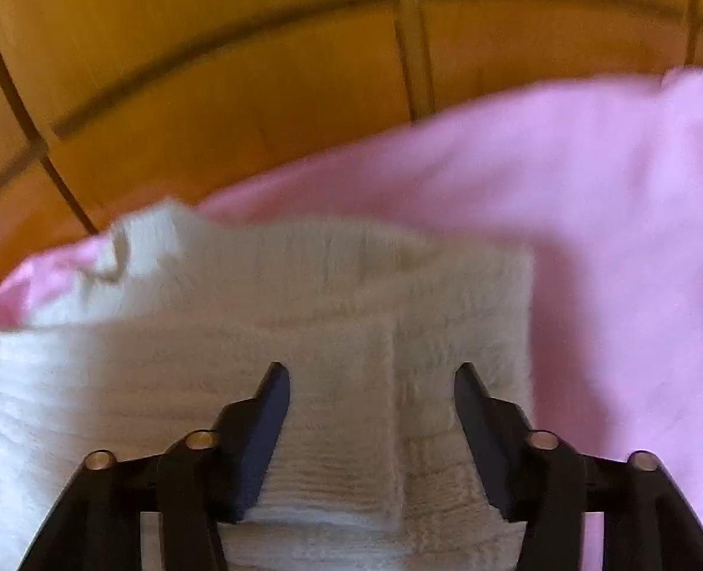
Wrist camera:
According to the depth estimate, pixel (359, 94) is 282 mm from the camera.
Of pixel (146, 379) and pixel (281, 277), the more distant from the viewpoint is pixel (281, 277).
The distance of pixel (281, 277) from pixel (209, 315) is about 45 mm.
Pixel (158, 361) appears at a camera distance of 164 mm.
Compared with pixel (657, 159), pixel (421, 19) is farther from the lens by 45 mm.
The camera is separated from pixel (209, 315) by 185 mm.
